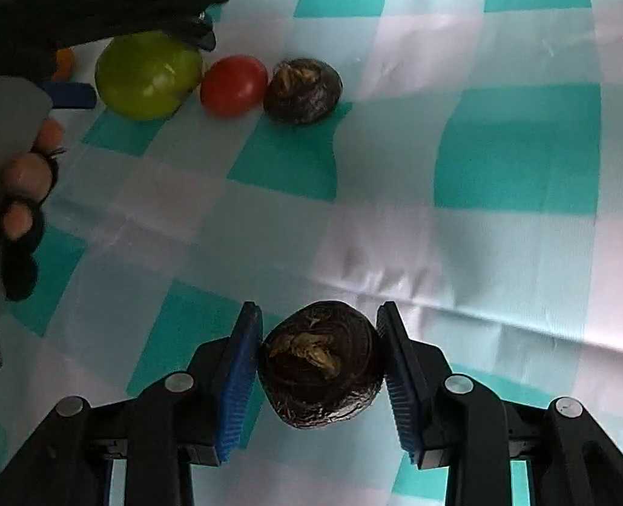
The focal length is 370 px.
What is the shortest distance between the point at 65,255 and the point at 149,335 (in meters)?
0.069

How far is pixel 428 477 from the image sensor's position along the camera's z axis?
4.48 inches

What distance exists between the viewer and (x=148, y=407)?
2.74 inches

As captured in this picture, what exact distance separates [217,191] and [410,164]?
0.090m

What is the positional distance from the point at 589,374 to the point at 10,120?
214mm

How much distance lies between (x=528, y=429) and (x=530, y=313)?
5.4 centimetres

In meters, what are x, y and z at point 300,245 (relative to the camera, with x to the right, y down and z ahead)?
(-0.005, -0.003, 0.156)

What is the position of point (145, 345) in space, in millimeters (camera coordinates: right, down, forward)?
(-70, 40, 142)

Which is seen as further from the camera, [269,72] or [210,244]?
[269,72]

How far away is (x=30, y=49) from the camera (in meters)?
0.072

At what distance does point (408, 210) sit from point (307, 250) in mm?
45

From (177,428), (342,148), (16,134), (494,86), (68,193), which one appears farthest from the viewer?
(68,193)

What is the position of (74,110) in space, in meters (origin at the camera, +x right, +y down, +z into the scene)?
(-0.168, -0.096, 0.210)

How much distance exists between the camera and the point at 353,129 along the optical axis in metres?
0.152

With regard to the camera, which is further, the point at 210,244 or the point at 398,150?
the point at 210,244

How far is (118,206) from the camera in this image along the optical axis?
17.2cm

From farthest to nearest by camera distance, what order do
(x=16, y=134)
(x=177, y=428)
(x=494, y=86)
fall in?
1. (x=494, y=86)
2. (x=16, y=134)
3. (x=177, y=428)

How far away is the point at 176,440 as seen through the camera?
0.064m

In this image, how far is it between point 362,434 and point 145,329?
0.097m

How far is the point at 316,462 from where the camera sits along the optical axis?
12.1cm

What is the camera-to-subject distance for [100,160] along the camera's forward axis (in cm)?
18.6

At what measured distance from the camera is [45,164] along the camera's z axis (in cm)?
10.5

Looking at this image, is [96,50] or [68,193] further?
[96,50]
